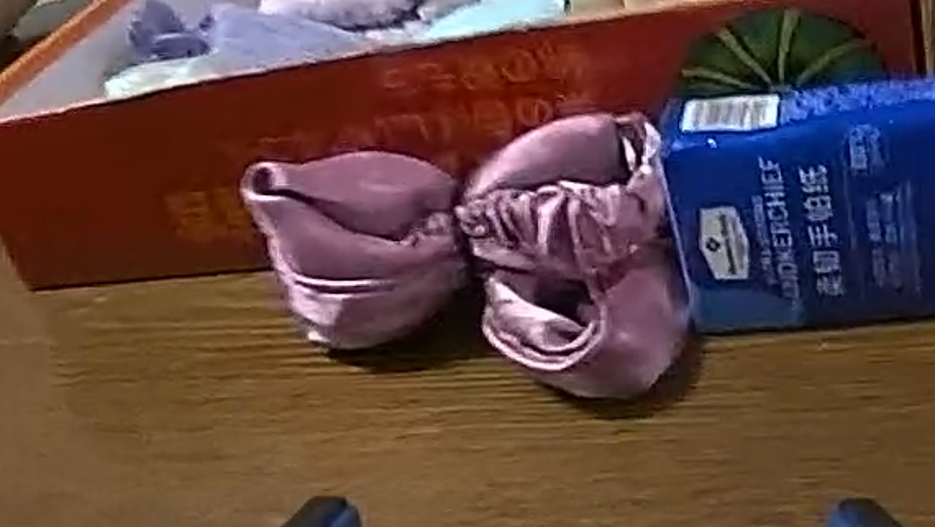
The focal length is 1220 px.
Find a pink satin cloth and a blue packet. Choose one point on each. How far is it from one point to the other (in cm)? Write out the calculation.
Pink satin cloth: pixel (378, 240), depth ≈ 30.9 cm
Blue packet: pixel (816, 202), depth ≈ 27.6 cm
Offset in the image plane ≈ 10.6 cm
Depth offset = 30.9 - 27.6 = 3.3 cm
Distance = √(offset in the image plane² + depth offset²) = √(10.6² + 3.3²) = 11.1 cm
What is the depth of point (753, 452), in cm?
26.2
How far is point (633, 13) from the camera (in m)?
0.31
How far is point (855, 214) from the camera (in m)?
0.28
